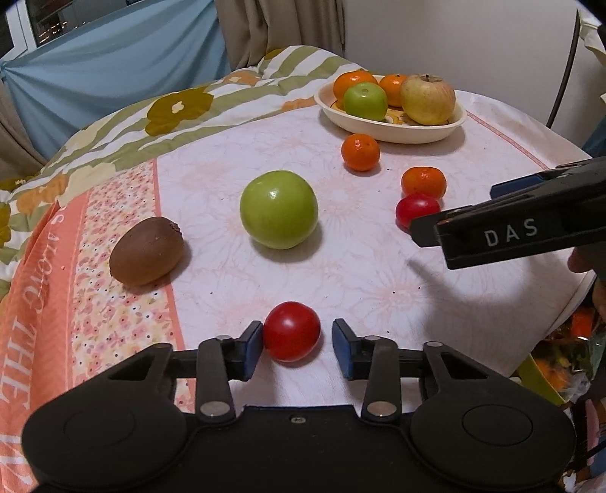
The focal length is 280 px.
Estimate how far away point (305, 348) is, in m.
0.141
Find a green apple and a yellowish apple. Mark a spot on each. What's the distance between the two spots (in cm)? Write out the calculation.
Green apple: pixel (278, 204), depth ≈ 17.8 cm
Yellowish apple: pixel (428, 98), depth ≈ 25.7 cm
Difference in the image plane ≈ 21.9 cm
Depth difference = 25.7 − 17.8 = 7.9 cm
Total distance = √(difference in the image plane² + depth difference²) = √(21.9² + 7.9²) = 23.3 cm
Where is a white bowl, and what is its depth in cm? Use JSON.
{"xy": [409, 132], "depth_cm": 25.0}
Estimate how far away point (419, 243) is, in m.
0.159
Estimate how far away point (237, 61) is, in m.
1.105
